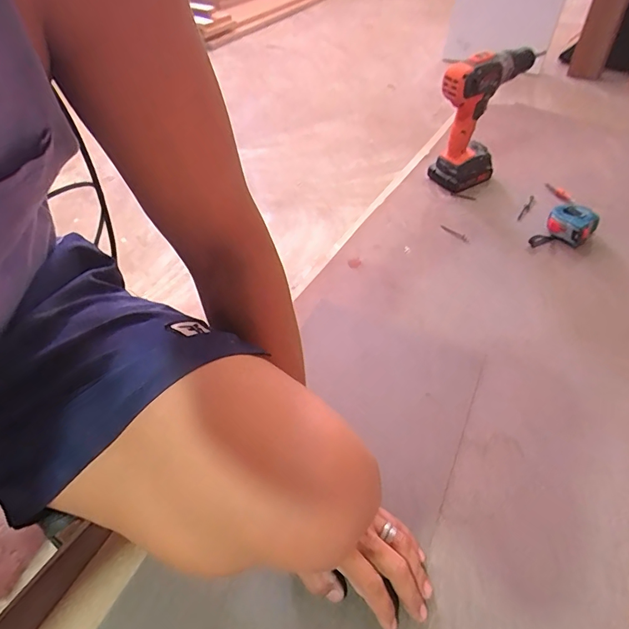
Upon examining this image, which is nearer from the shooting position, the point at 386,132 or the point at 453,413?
the point at 453,413

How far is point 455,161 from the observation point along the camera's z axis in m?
0.841

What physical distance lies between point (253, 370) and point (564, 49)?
2073 mm

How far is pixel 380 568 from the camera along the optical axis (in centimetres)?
38.7

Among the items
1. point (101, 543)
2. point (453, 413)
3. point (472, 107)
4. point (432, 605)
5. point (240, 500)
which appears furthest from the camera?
point (472, 107)

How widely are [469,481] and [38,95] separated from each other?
48.9cm

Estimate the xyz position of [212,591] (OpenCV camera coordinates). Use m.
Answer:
(-0.091, 0.247, 0.404)

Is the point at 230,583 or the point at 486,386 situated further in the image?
the point at 486,386

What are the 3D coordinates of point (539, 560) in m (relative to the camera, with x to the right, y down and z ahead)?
(0.214, 0.234, 0.425)

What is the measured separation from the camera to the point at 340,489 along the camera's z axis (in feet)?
0.822

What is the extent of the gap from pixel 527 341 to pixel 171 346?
1.548 ft

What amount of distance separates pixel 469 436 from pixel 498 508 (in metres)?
0.079

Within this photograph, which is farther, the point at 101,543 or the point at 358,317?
the point at 358,317

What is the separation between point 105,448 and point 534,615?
1.264 feet

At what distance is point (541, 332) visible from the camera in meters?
0.597

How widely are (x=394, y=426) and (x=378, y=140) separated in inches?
37.85

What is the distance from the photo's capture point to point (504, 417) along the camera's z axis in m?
0.525

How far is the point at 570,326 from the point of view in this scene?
23.86 inches

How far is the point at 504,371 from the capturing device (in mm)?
561

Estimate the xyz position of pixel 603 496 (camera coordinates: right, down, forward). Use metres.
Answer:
(0.300, 0.188, 0.462)

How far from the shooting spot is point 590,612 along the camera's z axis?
15.36 inches

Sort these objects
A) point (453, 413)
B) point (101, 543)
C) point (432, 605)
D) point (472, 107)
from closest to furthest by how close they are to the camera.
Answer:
point (432, 605) < point (101, 543) < point (453, 413) < point (472, 107)

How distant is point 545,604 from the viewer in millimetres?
398
